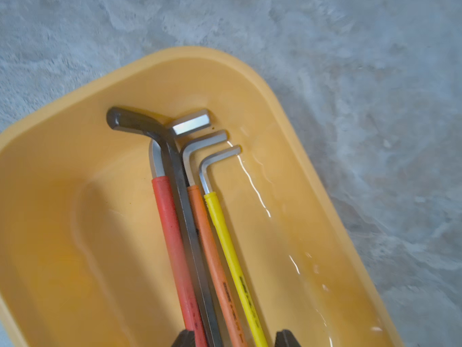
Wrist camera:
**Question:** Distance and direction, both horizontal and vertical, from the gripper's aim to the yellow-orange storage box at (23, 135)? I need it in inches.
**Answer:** 4.1 left; 2.6 up

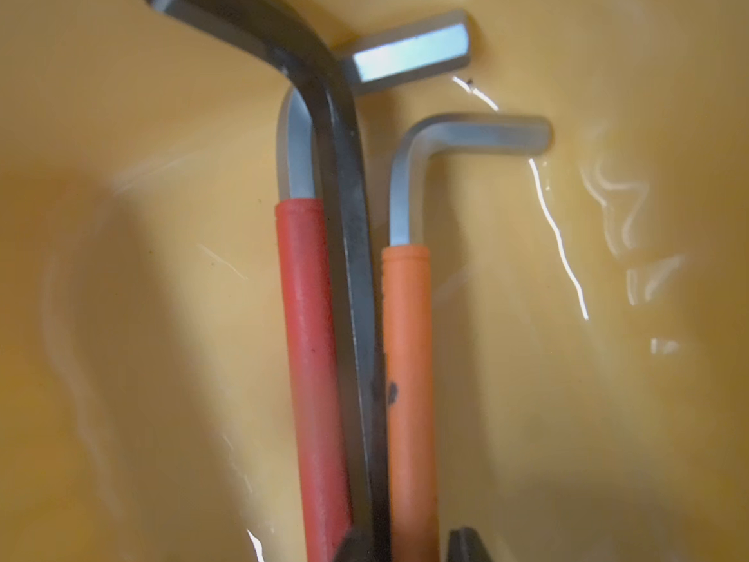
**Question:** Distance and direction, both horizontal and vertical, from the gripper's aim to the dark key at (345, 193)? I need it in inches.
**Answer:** 0.6 left; 2.5 up

